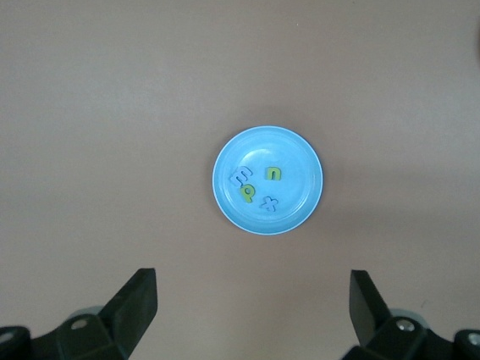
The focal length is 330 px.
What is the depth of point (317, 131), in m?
0.617
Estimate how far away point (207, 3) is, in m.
0.586
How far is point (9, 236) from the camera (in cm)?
60.7
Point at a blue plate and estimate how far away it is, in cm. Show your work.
Position in the image: (267, 177)
Endpoints: (212, 180), (322, 180)
Span in pixels = 322 - 212 = 110 px
Physical span ≈ 19.8 cm
Distance = focal length * physical span / span in pixels = 330 * 19.8 / 110 = 59.4 cm
